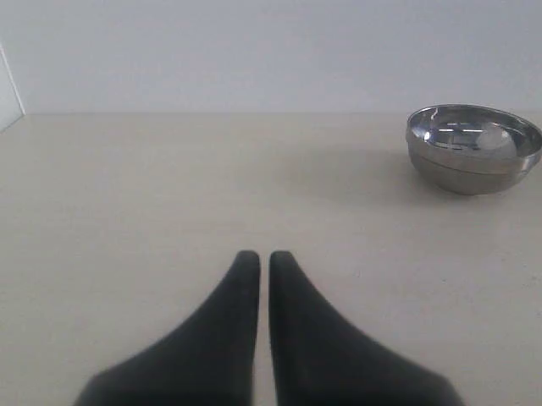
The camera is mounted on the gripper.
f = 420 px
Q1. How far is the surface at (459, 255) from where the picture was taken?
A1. 38.7 cm

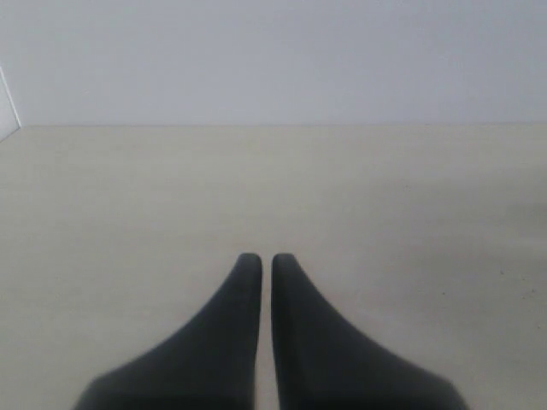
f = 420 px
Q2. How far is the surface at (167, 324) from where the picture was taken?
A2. 34.4 cm

